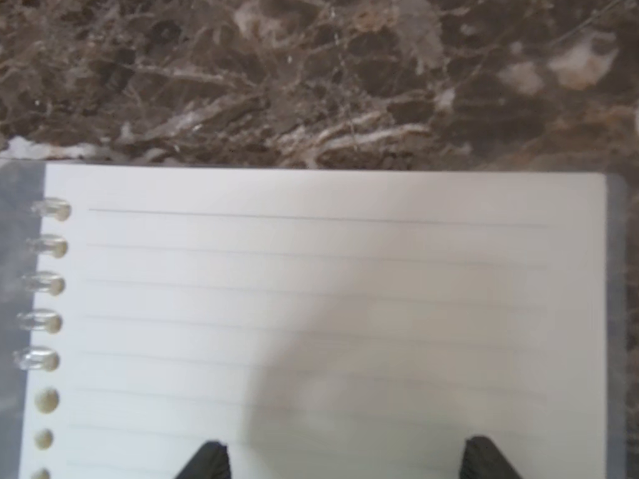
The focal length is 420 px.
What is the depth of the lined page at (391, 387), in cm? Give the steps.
Actual size ≈ 15.9 cm
Edge pixels: (28, 381), (606, 392)
Apparent size = sqrt((606 - 28)^2 + (392 - 381)^2) = 578 px
Distance = focal length * actual size / apparent size = 420 * 15.9 / 578 = 11.6 cm
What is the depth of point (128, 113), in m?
0.129
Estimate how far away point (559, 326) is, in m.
0.101
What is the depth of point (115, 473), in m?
0.118
